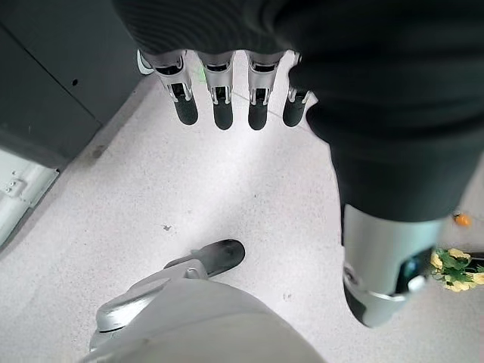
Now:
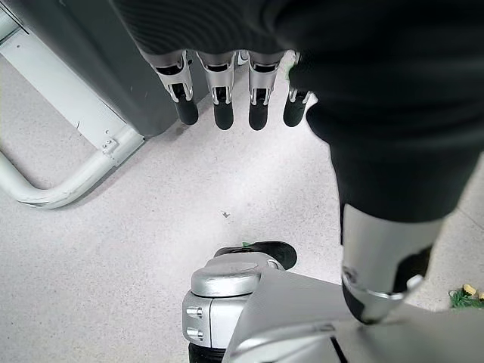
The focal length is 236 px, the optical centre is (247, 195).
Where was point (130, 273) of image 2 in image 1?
[75, 316]
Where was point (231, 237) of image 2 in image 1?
[177, 248]
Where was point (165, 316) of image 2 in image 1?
hidden
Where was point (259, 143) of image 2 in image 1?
[186, 148]
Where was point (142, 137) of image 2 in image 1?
[54, 169]
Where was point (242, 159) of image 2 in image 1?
[171, 168]
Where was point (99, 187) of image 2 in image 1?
[18, 233]
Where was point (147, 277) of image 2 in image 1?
[94, 315]
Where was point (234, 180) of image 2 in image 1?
[167, 191]
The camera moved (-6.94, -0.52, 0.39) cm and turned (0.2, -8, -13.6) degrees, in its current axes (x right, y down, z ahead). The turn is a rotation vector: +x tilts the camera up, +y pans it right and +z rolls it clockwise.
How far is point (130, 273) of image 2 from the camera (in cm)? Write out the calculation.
Same point in image 1: (75, 316)
Lens distortion: small
Without the rotation = (75, 316) rotated by (-0.2, 8, 13.6) degrees = (100, 270)
Disparity in x = 100 - 130 = -30 px
Pixels from centre = 100 - 247 = -147 px
Depth = (focal length · move right - pixels from centre · move ahead) / disparity = (236 · (-6.94) - (-147) · 0.39) / (-30) = (-1637.84 - (-57.33)) / (-30) = -1580.51 / (-30) = 52.7 cm
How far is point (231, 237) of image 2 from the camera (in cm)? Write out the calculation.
Same point in image 1: (177, 248)
Lens distortion: small
Without the rotation = (177, 248) rotated by (-0.2, 8, 13.6) degrees = (201, 234)
Disparity in x = 201 - 231 = -30 px
Pixels from centre = 201 - 247 = -46 px
Depth = (focal length · move right - pixels from centre · move ahead) / disparity = (236 · (-6.94) - (-46) · 0.39) / (-30) = (-1637.84 - (-17.94)) / (-30) = -1619.9 / (-30) = 54.0 cm
